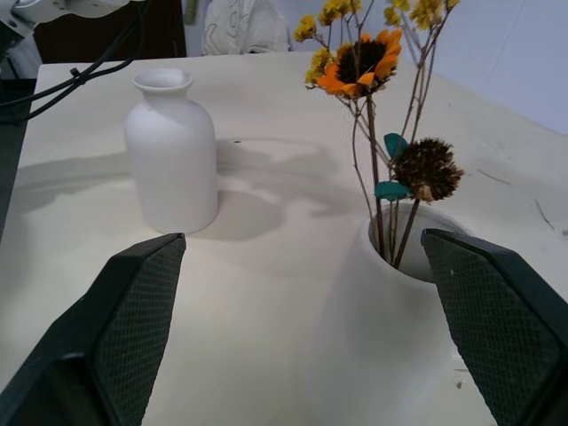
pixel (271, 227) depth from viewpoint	14.5 inches
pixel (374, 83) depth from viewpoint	6.1 inches
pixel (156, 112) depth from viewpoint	11.0 inches
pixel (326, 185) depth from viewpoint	16.9 inches
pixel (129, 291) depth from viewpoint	2.6 inches
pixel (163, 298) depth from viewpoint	3.3 inches
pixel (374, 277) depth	6.2 inches
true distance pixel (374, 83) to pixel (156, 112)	7.4 inches
